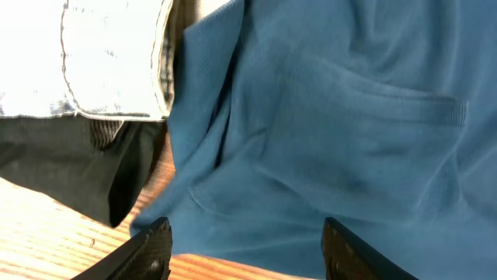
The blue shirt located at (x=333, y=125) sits 0.132 metres from the gripper's fingertips.
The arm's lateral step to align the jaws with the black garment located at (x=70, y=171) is 0.100 metres to the left.
